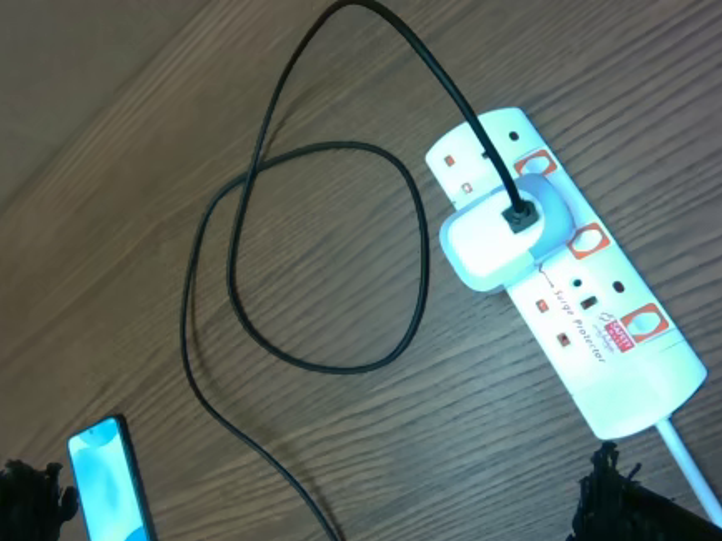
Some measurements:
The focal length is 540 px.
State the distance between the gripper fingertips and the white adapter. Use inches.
approximately 9.2 inches

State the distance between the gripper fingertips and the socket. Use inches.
approximately 10.0 inches

